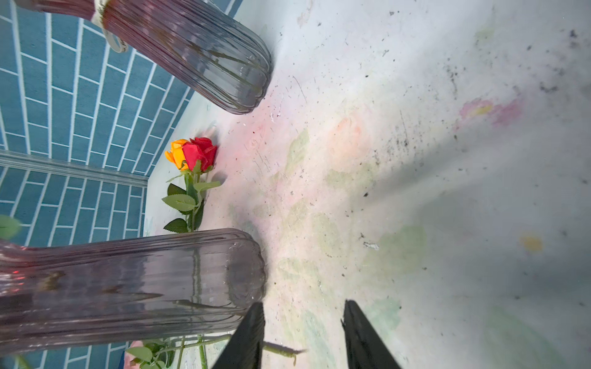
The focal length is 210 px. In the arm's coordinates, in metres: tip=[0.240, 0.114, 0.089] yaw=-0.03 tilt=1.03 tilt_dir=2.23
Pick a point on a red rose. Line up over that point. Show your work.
Red rose: at (200, 149)
Where the gripper would land: (379, 289)
Error right in the picture ~ -0.277 m
Error up in the picture ~ 0.184 m
Picture right, in the arm's axes = (cos(yaw), sin(yaw)) = (cos(-0.03), sin(-0.03)) = (1.000, -0.030)
Picture up, in the arm's axes = (-sin(yaw), cos(yaw)) = (0.030, 1.000)
Move = error right * picture right + error up * picture up = -0.277 * (1.000, -0.030) + 0.184 * (0.030, 1.000) = (-0.271, 0.192) m
Goal = tip + move = (0.240, 0.114) + (-0.271, 0.192) = (-0.031, 0.306) m
Distance to move = sqrt((-0.271)**2 + 0.192**2) = 0.332 m
Lined up already (within 0.02 m)? 0.332 >= 0.02, so no
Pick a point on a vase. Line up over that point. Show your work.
Vase: at (171, 285)
Where the gripper would land: (379, 289)
Error right in the picture ~ -0.146 m
Error up in the picture ~ -0.001 m
Picture right, in the arm's axes = (cos(yaw), sin(yaw)) = (cos(-0.03), sin(-0.03)) = (1.000, -0.030)
Picture up, in the arm's axes = (-sin(yaw), cos(yaw)) = (0.030, 1.000)
Move = error right * picture right + error up * picture up = -0.146 * (1.000, -0.030) + (-0.001) * (0.030, 1.000) = (-0.146, 0.003) m
Goal = tip + move = (0.240, 0.114) + (-0.146, 0.003) = (0.094, 0.117) m
Distance to move = sqrt((-0.146)**2 + 0.003**2) = 0.146 m
Lined up already (within 0.02 m)? 0.146 >= 0.02, so no
